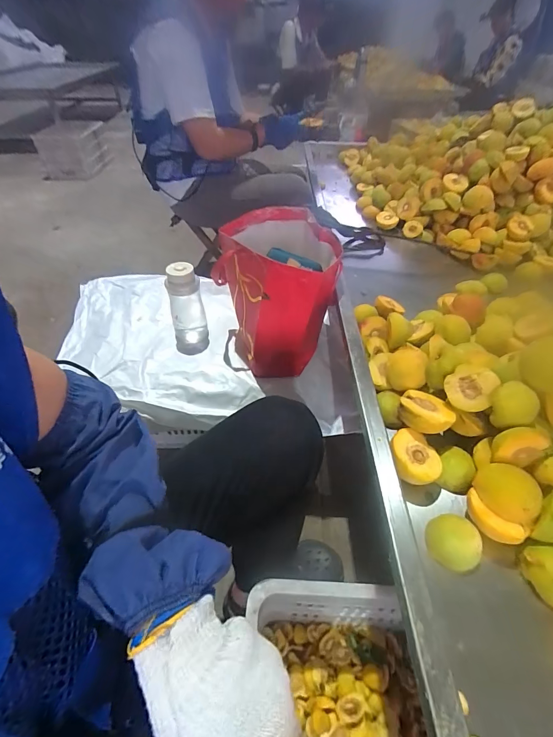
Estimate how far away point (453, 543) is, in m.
0.369
